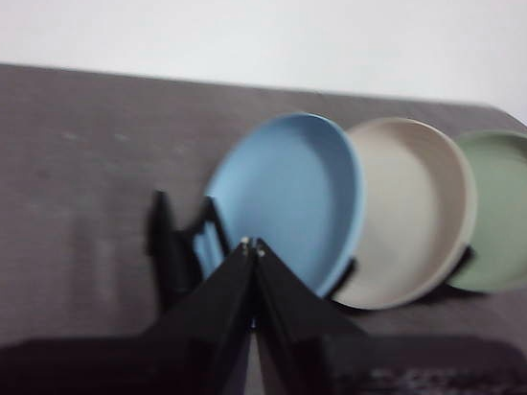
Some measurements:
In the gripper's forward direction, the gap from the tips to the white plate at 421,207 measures 28 centimeters.
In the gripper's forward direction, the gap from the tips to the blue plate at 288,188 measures 28 centimeters.
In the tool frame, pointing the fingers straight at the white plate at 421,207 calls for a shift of 17 centimeters right and 12 centimeters down.
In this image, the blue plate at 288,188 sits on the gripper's right.
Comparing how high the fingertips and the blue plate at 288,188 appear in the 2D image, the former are lower.
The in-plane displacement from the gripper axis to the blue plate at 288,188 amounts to 4 centimeters right and 10 centimeters down.
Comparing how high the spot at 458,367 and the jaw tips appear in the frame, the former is lower.
